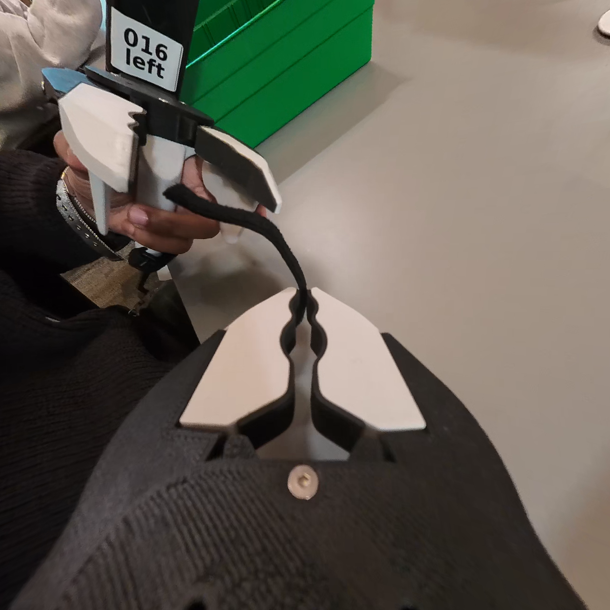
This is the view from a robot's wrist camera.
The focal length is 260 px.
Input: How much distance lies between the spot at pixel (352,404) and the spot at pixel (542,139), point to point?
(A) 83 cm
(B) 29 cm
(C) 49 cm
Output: B
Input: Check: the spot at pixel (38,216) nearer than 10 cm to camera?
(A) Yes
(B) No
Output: B
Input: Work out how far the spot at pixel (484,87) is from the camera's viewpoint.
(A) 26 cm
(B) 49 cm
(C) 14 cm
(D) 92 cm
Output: A
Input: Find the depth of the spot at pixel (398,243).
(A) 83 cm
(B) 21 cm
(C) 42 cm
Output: B
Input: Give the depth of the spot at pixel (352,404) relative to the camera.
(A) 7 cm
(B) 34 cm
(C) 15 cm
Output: A
